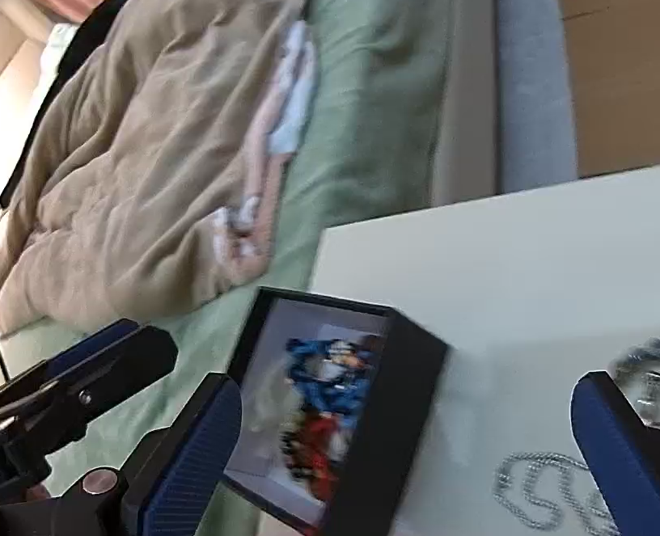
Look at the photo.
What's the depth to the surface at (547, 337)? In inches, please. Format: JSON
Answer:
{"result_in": 9.0}
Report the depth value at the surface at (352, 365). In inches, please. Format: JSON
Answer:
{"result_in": 10.2}
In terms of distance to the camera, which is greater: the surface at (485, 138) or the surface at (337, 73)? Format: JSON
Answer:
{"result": "surface at (485, 138)"}
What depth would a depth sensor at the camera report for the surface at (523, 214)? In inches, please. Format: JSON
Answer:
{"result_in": 10.5}
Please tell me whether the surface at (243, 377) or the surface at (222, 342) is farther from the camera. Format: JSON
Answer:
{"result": "surface at (222, 342)"}
